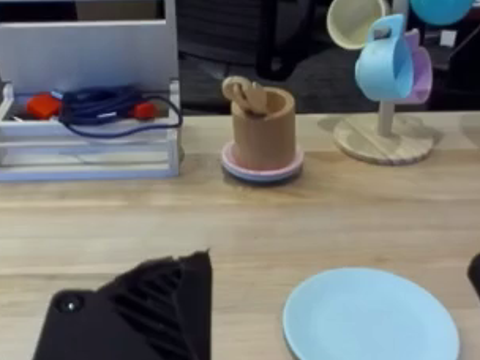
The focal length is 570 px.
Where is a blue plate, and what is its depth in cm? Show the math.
Position in the image: (368, 327)
Edges: (285, 316), (458, 350)
Size in pixels = sqrt((458 - 285)^2 + (350 - 316)^2) = 176 px
Physical size: about 11.3 cm
Depth = focal length * physical size / size in pixels = 570 * 11.3 / 176 = 36.6 cm
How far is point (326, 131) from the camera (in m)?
0.63
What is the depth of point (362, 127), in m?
0.62
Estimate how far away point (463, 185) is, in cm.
53.9
